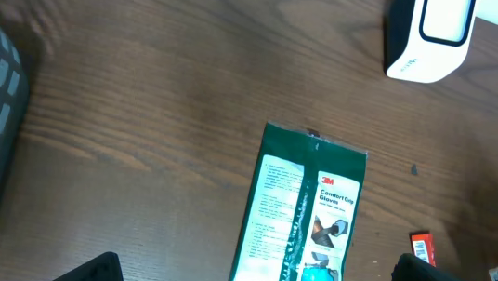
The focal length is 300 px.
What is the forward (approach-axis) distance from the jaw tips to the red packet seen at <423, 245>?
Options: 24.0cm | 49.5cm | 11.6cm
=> 24.0cm
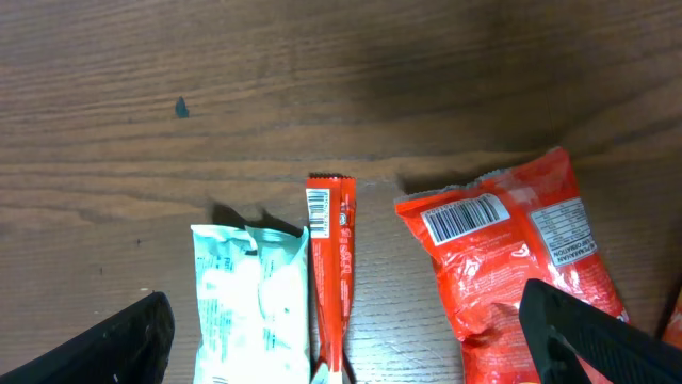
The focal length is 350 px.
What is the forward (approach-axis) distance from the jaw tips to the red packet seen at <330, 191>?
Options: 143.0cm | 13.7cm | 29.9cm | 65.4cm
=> 13.7cm
